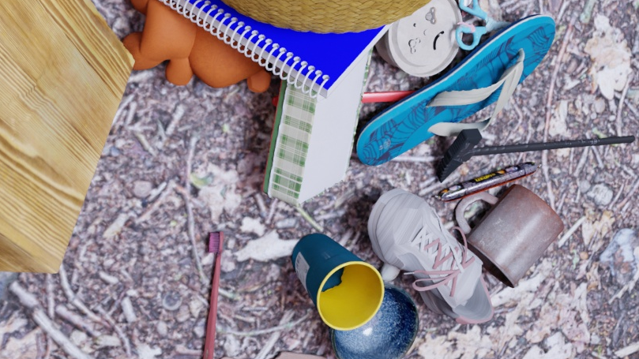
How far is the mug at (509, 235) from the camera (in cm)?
94.5
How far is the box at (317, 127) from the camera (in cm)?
78.6
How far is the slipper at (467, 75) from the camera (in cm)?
87.4
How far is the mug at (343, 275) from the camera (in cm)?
82.9
